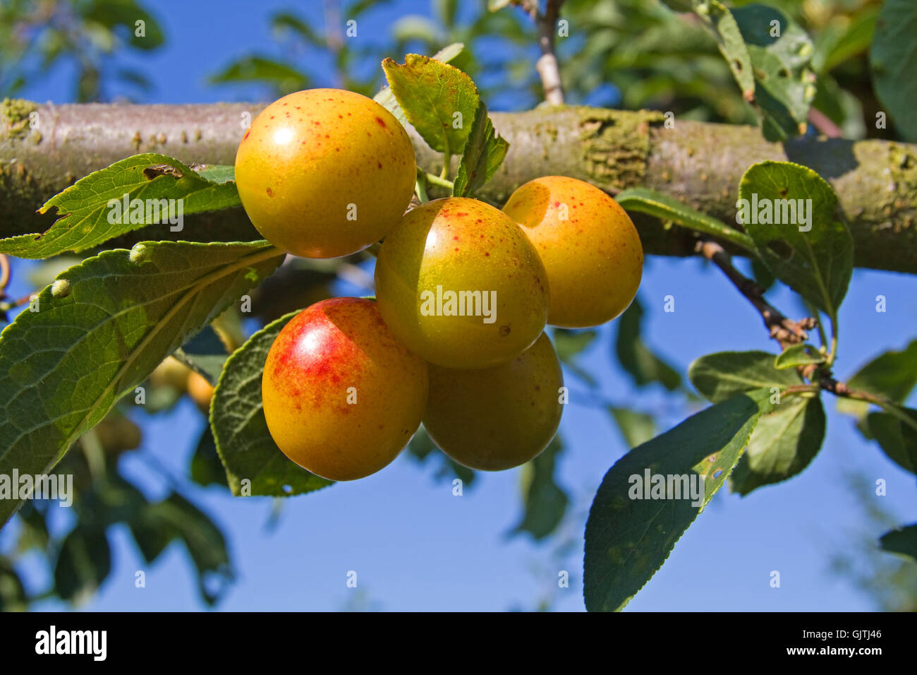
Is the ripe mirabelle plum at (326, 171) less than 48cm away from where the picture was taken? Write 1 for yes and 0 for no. 1
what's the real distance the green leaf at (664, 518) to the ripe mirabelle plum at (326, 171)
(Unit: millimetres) ~85mm
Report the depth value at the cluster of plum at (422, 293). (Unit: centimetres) ~19.5cm
